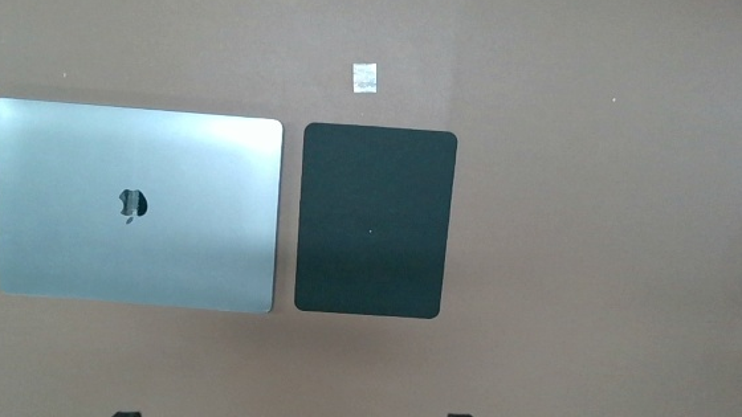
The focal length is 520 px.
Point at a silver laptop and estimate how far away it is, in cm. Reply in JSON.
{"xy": [127, 205], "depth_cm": 54.6}
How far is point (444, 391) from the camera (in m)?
0.59
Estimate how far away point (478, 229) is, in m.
0.56
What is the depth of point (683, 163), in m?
0.55
